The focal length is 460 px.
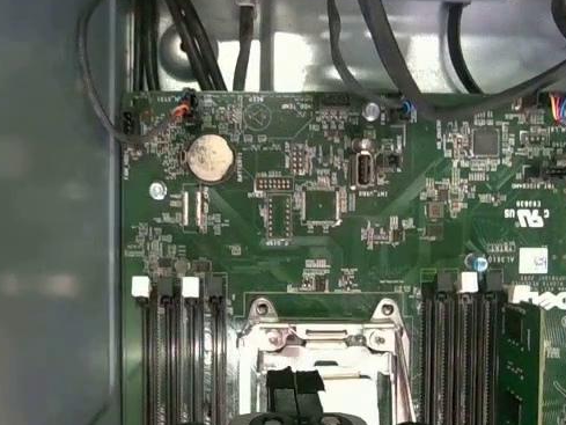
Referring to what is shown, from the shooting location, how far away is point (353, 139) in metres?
0.206

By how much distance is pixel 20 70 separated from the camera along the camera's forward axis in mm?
123

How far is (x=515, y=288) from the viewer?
189 millimetres

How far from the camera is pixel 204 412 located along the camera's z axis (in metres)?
0.204

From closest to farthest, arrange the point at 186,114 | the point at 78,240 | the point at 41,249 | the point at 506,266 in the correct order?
the point at 41,249 < the point at 78,240 < the point at 186,114 < the point at 506,266

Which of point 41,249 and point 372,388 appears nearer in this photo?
point 41,249

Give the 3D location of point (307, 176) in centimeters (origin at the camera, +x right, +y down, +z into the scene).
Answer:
(1.1, -1.6, 20.7)

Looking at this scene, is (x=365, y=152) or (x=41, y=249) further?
(x=365, y=152)

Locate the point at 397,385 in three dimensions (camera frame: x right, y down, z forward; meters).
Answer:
(0.052, 0.078, 0.207)

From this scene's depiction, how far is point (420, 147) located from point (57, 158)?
0.492 ft

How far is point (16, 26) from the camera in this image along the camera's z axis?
121mm

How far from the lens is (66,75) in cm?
15.3

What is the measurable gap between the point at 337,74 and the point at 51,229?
0.473ft

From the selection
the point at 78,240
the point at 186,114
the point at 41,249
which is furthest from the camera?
the point at 186,114

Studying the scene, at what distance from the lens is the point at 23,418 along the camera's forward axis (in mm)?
126

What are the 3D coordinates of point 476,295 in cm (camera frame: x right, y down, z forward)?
(8.5, 3.7, 20.4)

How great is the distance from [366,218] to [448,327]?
0.200 ft

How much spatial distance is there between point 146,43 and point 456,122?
150 millimetres

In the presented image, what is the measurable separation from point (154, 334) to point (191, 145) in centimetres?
8.5

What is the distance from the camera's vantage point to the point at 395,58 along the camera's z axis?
0.504ft

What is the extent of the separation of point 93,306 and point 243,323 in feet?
0.213

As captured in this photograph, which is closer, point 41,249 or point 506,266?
point 41,249

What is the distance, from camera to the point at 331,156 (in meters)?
0.207
